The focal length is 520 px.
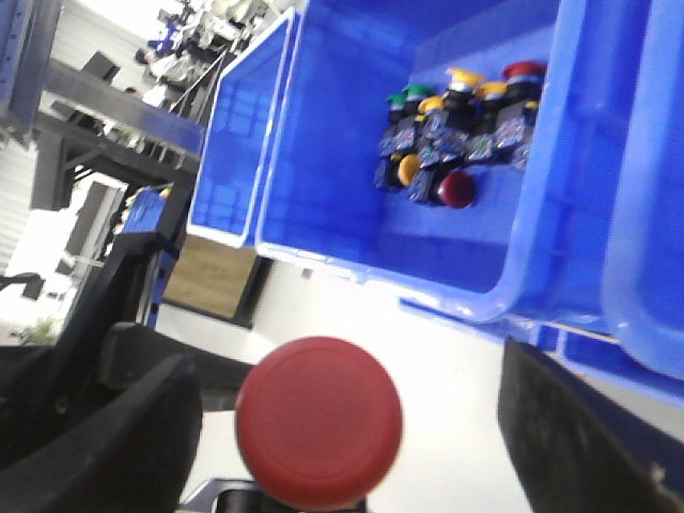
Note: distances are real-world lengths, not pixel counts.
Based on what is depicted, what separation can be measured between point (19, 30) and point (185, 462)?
95.7 centimetres

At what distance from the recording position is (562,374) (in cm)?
9.8

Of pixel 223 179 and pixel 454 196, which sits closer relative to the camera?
pixel 454 196

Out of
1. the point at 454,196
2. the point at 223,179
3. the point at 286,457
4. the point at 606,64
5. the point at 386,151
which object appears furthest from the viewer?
the point at 223,179

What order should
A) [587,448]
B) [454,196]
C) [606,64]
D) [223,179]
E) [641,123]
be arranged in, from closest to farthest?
[587,448]
[641,123]
[606,64]
[454,196]
[223,179]

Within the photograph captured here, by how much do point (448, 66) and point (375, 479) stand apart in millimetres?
579

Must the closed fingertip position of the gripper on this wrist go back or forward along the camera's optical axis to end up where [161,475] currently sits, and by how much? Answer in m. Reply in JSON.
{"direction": "back", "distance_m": 0.022}

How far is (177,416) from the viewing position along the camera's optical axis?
10.2 cm

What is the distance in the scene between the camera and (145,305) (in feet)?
0.66

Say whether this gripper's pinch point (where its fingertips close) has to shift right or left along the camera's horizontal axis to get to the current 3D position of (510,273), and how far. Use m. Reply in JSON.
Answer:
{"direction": "right", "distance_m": 0.080}

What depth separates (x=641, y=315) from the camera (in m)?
0.19

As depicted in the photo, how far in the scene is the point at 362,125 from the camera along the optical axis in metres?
0.68

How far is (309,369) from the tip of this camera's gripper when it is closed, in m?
0.01

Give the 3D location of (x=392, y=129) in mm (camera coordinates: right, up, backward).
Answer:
(58, 144, -652)

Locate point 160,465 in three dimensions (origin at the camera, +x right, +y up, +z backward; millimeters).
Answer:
(-33, -39, -94)

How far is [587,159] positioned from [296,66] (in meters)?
0.45

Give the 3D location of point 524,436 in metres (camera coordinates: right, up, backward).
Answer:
(0.035, -0.038, -0.104)

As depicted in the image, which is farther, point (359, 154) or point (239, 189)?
point (239, 189)

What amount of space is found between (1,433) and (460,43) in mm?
583

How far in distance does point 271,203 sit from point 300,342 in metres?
0.51

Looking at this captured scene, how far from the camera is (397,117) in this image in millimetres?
650

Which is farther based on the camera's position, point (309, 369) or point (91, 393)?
point (91, 393)

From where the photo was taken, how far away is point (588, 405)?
0.09 meters

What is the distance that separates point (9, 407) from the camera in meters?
0.16

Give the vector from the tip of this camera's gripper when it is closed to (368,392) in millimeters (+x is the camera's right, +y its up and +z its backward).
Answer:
(4, -2, -4)

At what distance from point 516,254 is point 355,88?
0.47 m

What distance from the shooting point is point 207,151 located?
3.368ft
